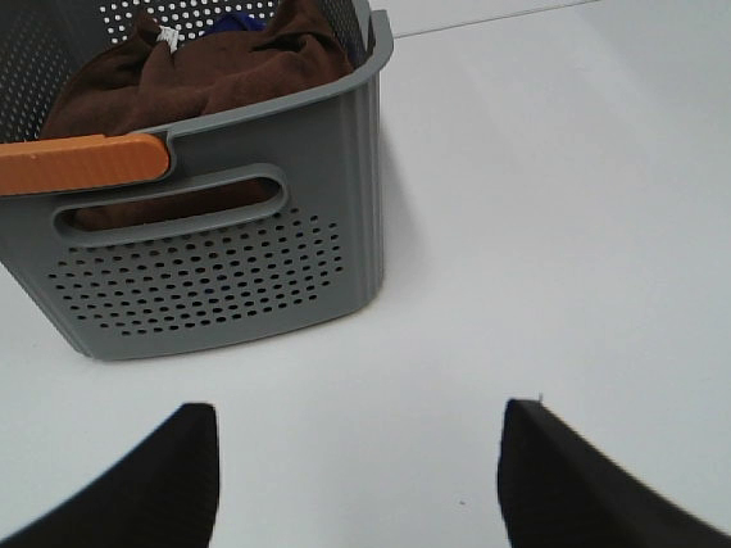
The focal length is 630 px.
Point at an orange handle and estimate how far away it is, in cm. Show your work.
Position in the image: (57, 164)
Endpoints: (56, 139), (60, 190)
Size in the image = √((60 − 56)² + (190 − 139)²) = 51 px
Actual size ≈ 2.4 cm
Distance = focal length × actual size / size in the image = 630 × 2.4 / 51 = 29.6 cm
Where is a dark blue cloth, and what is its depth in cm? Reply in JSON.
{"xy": [232, 23], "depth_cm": 61.9}
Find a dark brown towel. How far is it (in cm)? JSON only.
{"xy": [193, 69], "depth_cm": 50.0}
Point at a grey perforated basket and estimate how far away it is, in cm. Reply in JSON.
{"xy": [218, 263], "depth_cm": 37.8}
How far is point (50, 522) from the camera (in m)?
0.077
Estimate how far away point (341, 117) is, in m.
0.322
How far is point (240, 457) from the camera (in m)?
0.396
